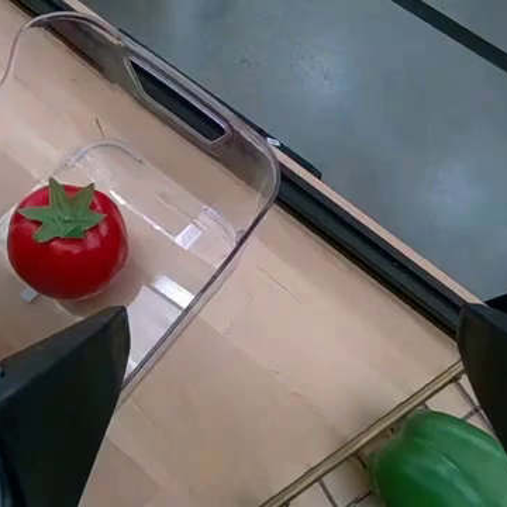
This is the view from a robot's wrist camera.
Operator: For a two-finger grasp, how wide is the red tomato-like fruit at (68, 247)? Use a full sentence.
Robot: The real width of the red tomato-like fruit at (68, 247) is roughly 6.7 cm.
Operator: How far apart are the green pepper at (440, 466) and the red tomato-like fruit at (68, 247) in real space, point to point? Use a full sentence.
Robot: The estimated distance from the red tomato-like fruit at (68, 247) to the green pepper at (440, 466) is 22.9 cm.
Operator: distance from camera to the green pepper at (440, 466)? Use a full sentence.
Robot: Seen from the camera, the green pepper at (440, 466) lies at a depth of 23.3 cm.
